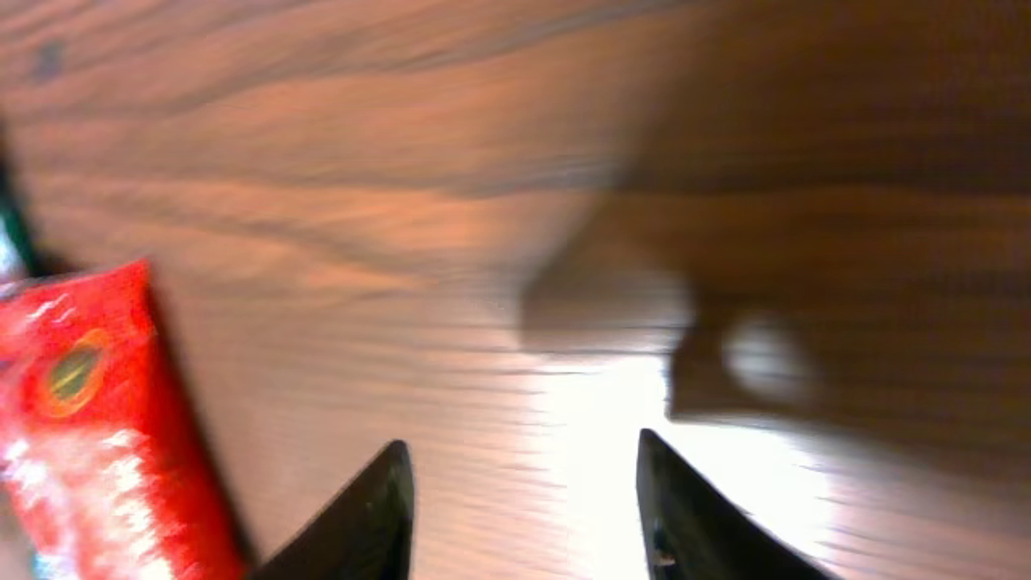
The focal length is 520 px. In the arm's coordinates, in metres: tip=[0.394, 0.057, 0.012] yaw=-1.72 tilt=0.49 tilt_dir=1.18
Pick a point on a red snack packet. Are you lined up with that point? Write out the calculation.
Red snack packet: pixel (120, 508)
Spot straight below the gripper: (561, 415)
Gap right in the picture ≈ -0.158 m
Gap up in the picture ≈ -0.071 m
Picture right, in the arm's axes = (cos(yaw), sin(yaw)) = (cos(-1.72), sin(-1.72)) = (-0.149, -0.989)
Picture up, in the arm's axes = (-sin(yaw), cos(yaw)) = (0.989, -0.149)
Move = gap right × picture right + gap up × picture up = -0.158 × (-0.149, -0.989) + (-0.071) × (0.989, -0.149) = (-0.047, 0.167) m
Target = tip + move = (0.394, 0.057) + (-0.047, 0.167) = (0.347, 0.224) m
Length of the move = √((-0.047)² + 0.167²) = 0.173 m
Lined up (within 0.02 m)? 0.173 ≥ 0.02, so no
